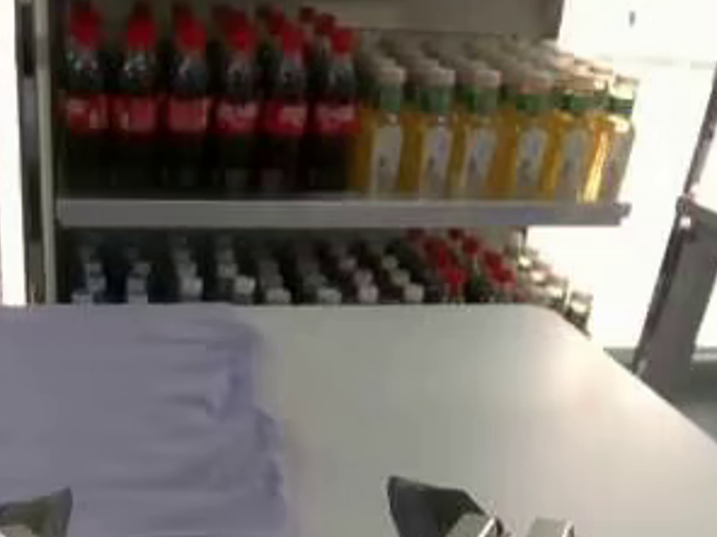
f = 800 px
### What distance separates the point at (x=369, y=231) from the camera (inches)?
59.4in.

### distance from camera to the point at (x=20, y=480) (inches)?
15.5in.

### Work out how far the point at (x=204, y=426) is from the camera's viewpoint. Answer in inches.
18.5in.

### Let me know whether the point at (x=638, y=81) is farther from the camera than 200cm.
No.

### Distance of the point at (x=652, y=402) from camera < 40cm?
No.

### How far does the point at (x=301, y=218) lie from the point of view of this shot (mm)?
1183mm.

